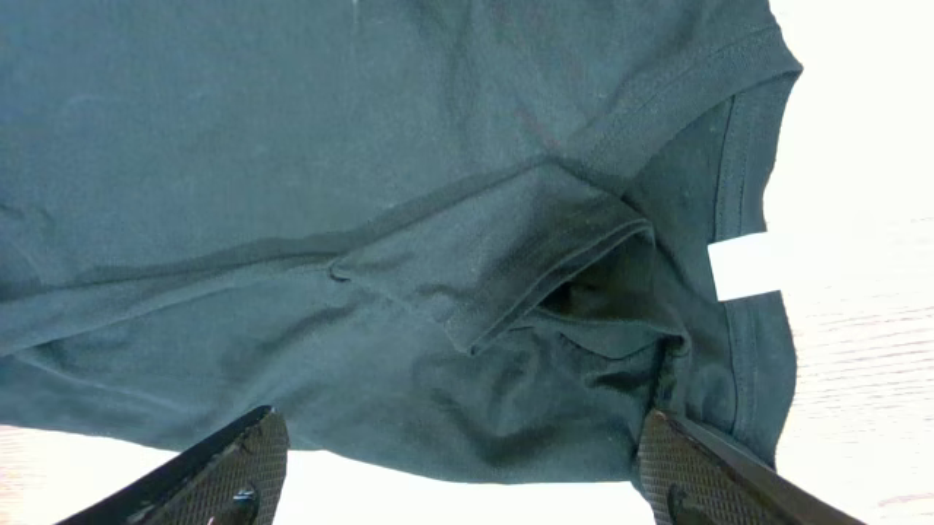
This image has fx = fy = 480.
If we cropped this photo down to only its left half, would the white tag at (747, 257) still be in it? no
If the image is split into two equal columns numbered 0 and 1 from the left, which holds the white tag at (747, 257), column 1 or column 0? column 1
